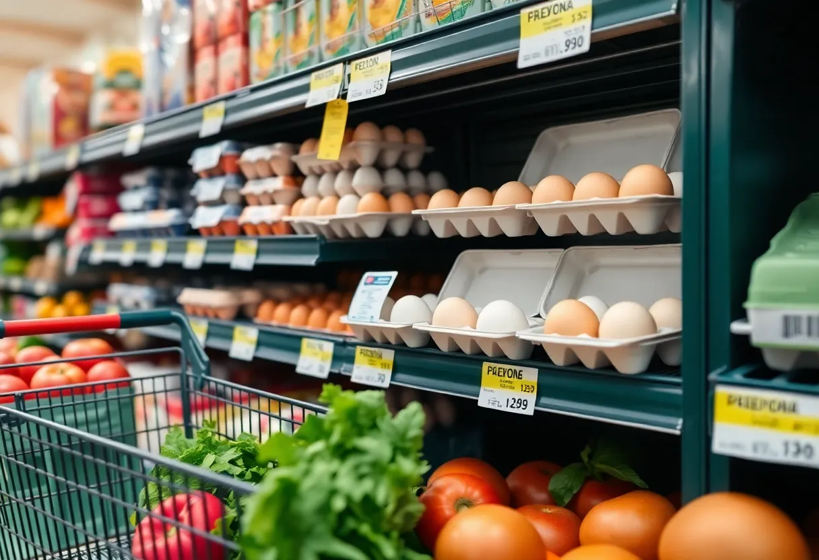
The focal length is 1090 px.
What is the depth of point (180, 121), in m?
1.48
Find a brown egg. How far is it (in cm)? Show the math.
Location: (571, 319)
Endpoints: (546, 318), (599, 320)
Apparent size = √((599 − 546)² + (320 − 318)²) = 53 px
True size ≈ 4.5 cm
Depth = focal length × true size / apparent size = 1090 × 4.5 / 53 = 92.5 cm
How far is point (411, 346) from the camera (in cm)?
107.6
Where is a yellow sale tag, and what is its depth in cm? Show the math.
Location: (333, 129)
Endpoints: (326, 159), (339, 99)
Apparent size = √((339 − 326)² + (159 − 99)²) = 61 px
True size ≈ 6.7 cm
Depth = focal length × true size / apparent size = 1090 × 6.7 / 61 = 119.7 cm
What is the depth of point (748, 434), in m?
0.81
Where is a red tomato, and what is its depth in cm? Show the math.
Location: (450, 503)
Endpoints: (415, 529), (482, 479)
Apparent size = √((482 − 415)² + (529 − 479)²) = 84 px
True size ≈ 7.3 cm
Depth = focal length × true size / apparent size = 1090 × 7.3 / 84 = 94.7 cm
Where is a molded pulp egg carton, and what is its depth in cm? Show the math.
Location: (613, 289)
Endpoints: (547, 351), (681, 254)
Apparent size = √((681 − 547)² + (351 − 254)²) = 165 px
True size ≈ 16.2 cm
Depth = focal length × true size / apparent size = 1090 × 16.2 / 165 = 107.0 cm
